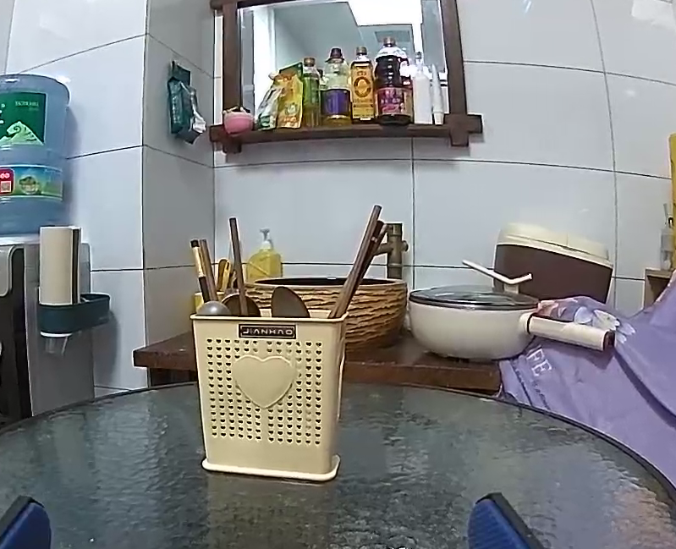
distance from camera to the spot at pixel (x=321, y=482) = 0.467 m.
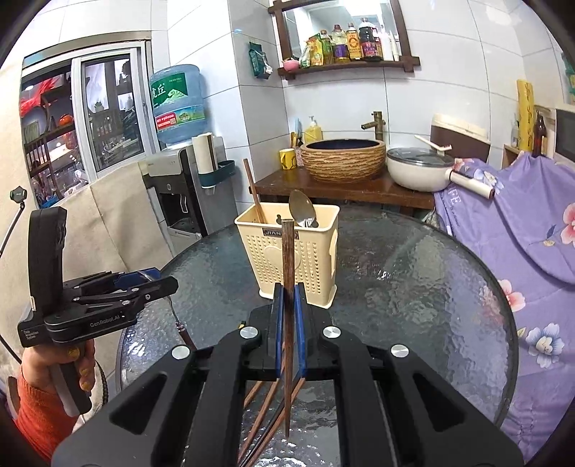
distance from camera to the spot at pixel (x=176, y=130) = 0.849 m.
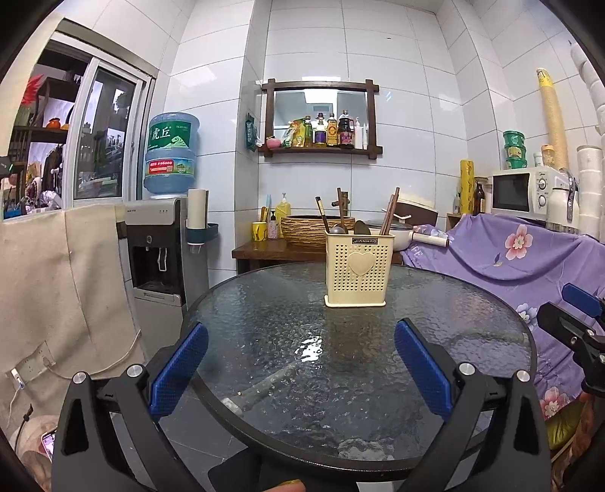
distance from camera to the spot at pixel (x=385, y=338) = 0.358 m.
